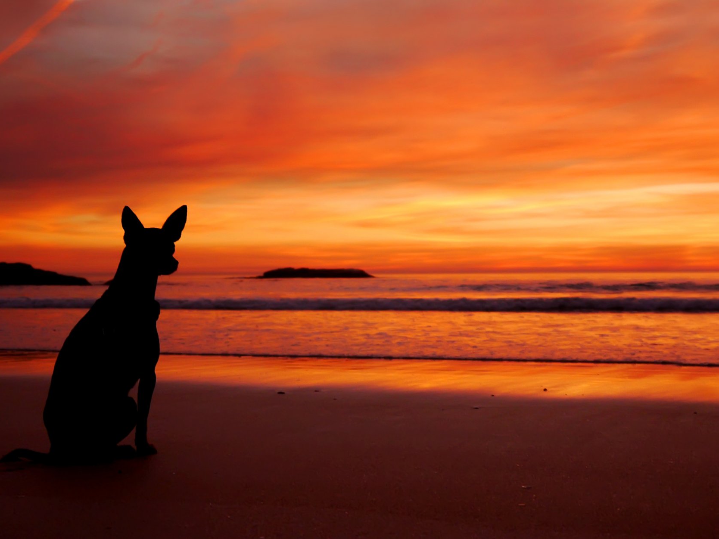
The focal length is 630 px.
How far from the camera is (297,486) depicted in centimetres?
332

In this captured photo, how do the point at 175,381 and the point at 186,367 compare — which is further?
the point at 186,367

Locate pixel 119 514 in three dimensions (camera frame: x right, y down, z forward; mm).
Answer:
(-1115, 1141, 2932)

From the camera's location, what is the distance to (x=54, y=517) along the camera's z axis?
2.87 metres

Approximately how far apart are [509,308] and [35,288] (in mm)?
38632

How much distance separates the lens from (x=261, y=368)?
8.34 meters

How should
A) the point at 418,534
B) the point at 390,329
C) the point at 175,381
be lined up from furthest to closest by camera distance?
the point at 390,329 → the point at 175,381 → the point at 418,534

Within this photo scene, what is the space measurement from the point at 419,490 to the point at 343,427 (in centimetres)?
154

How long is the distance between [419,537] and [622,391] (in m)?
4.41

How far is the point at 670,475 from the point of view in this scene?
3.53 m

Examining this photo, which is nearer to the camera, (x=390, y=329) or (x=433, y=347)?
(x=433, y=347)

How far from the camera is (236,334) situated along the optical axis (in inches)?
514

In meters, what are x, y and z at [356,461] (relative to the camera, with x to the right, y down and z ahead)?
(-0.02, 1.16, 3.81)

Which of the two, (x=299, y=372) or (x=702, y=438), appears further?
(x=299, y=372)

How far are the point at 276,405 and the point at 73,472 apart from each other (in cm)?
228

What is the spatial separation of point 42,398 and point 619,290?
98.5ft

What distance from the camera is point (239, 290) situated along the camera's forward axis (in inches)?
1496

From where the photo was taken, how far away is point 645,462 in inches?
150

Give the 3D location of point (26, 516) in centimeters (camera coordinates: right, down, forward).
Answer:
(-152, 114, 288)

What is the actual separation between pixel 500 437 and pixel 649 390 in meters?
2.84

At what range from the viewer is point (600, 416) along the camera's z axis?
509 cm

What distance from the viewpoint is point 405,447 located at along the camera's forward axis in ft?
13.6

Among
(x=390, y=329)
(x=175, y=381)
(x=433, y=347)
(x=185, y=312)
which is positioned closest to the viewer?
(x=175, y=381)
